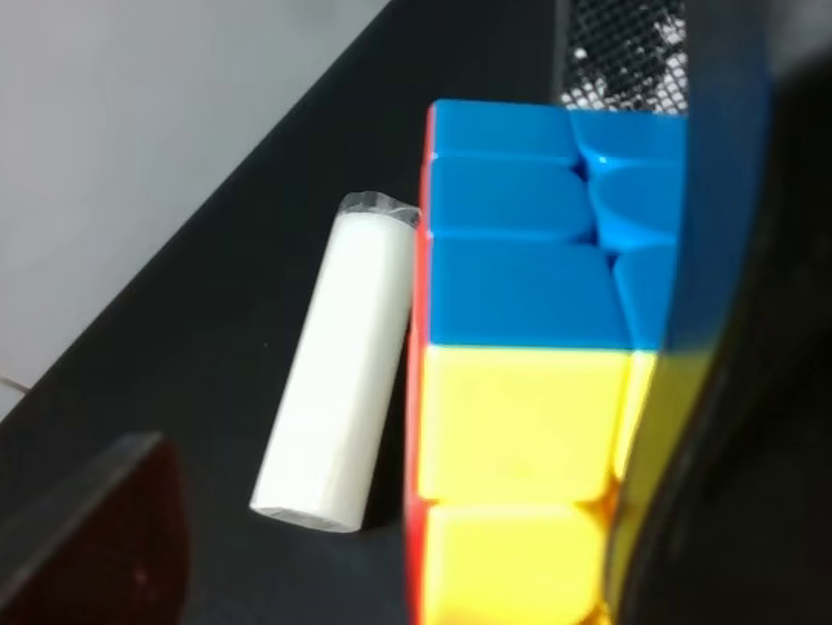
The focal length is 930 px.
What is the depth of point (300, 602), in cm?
43.2
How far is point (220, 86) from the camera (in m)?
0.55
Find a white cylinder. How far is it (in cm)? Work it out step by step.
Pixel: (320, 456)
Edges: (303, 524), (391, 199)
Span in the image = √((391 − 303)² + (524 − 199)²) = 337 px
True span ≈ 16.2 cm
Distance = focal length × true span / span in the image = 930 × 16.2 / 337 = 44.7 cm
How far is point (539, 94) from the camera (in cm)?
52.6
